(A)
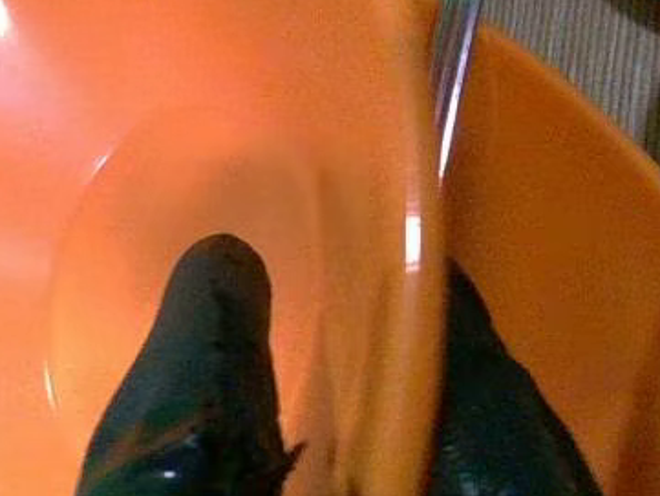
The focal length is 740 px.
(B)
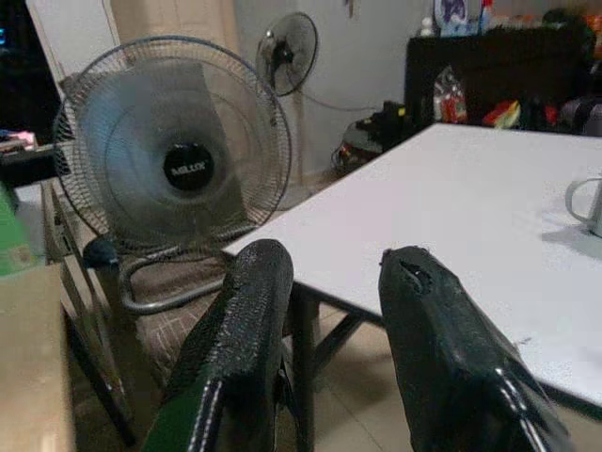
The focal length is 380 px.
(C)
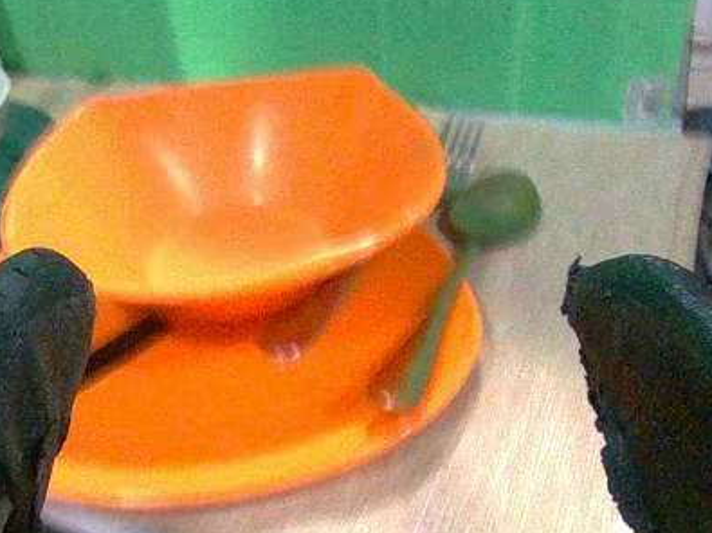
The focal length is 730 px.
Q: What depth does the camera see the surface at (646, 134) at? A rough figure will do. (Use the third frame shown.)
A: Estimated at 43 centimetres.
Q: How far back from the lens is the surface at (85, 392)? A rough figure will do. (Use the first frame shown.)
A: It's about 17 centimetres away.
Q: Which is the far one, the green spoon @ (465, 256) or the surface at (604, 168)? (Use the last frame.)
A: It's the surface at (604, 168).
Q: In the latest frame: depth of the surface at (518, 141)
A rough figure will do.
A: Around 44 centimetres.
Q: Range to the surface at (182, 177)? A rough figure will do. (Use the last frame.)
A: I'd say 37 centimetres.
